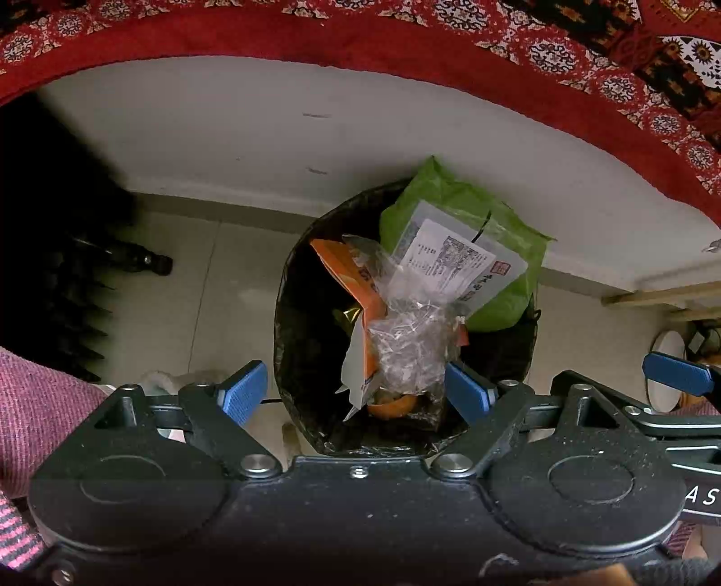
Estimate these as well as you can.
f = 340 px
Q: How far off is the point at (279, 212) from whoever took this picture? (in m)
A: 0.502 meters
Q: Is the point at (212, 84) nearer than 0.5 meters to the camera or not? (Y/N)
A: Y
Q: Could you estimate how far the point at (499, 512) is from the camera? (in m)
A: 0.044 meters
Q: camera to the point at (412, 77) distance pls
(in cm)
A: 17.4 centimeters
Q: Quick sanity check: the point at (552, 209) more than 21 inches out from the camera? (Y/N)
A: N
